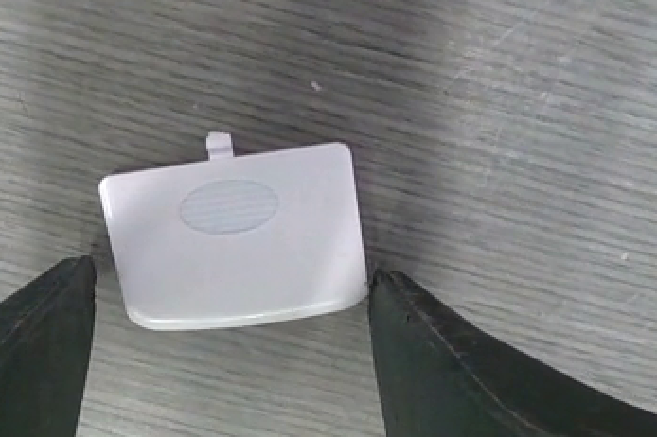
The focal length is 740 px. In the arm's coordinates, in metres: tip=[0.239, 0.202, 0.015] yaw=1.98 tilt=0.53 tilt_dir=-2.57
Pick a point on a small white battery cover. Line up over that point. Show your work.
Small white battery cover: pixel (231, 235)
Spot straight below the gripper: (229, 280)
Gap right in the image ≈ 0.001 m
Gap up in the image ≈ 0.010 m
Image right, in the arm's axes = (cos(yaw), sin(yaw)) = (cos(1.98), sin(1.98)) = (-0.398, 0.917)
Image up, in the arm's axes = (-sin(yaw), cos(yaw)) = (-0.917, -0.398)
Move = gap right * image right + gap up * image up = 0.001 * (-0.398, 0.917) + 0.010 * (-0.917, -0.398) = (-0.010, -0.003) m
New position = tip + move = (0.239, 0.202) + (-0.010, -0.003) = (0.229, 0.199) m
Length of the move = sqrt((-0.010)^2 + (-0.003)^2) = 0.010 m
Lined up to begin with (within 0.02 m)? 0.010 < 0.02, so yes
